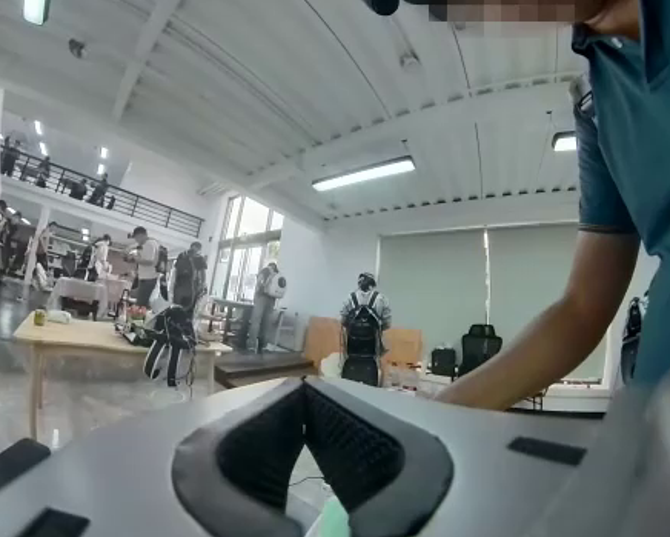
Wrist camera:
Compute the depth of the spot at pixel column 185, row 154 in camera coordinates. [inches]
Looks like 84 in.
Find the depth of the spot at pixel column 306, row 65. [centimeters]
Maybe 135 cm.
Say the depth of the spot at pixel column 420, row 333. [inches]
The depth is 126 in.
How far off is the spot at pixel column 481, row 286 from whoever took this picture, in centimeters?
It's about 313 cm away.
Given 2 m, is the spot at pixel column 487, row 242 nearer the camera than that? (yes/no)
No
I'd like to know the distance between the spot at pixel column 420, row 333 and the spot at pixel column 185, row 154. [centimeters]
It comes to 381 cm.
